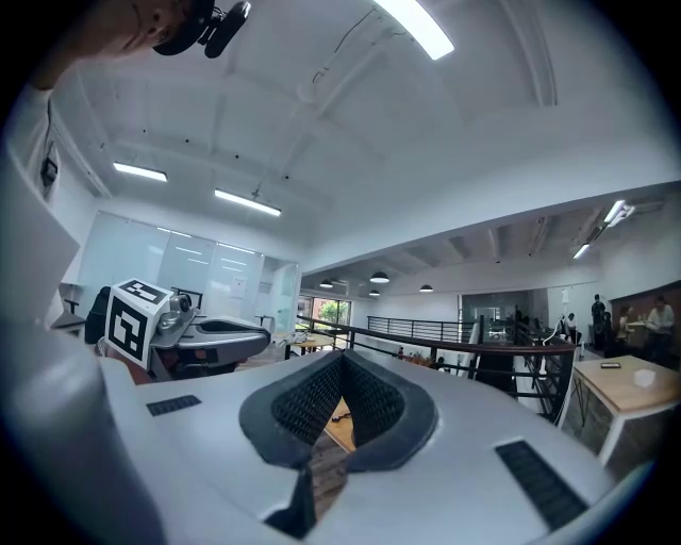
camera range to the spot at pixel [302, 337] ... 225 cm
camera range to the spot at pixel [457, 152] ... 152 cm
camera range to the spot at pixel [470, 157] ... 138 cm
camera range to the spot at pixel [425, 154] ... 190 cm
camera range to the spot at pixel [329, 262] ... 343 cm
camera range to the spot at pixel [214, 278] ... 308 cm
